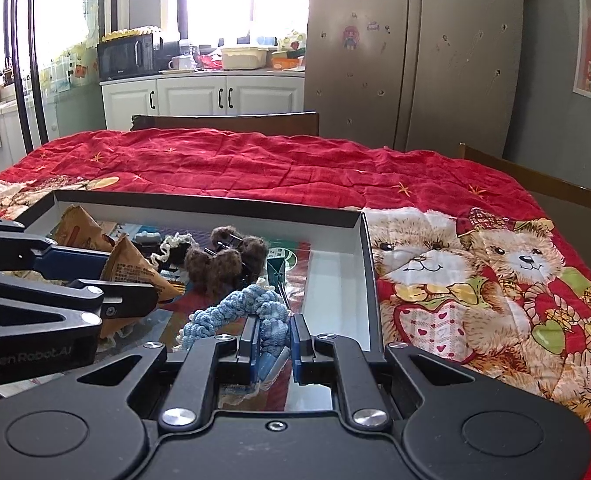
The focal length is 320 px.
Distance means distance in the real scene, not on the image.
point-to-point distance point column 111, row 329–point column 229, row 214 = 15 centimetres.
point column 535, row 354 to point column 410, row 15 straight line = 130 centimetres.
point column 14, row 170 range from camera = 43 centimetres.
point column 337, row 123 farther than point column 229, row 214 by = 103 centimetres.
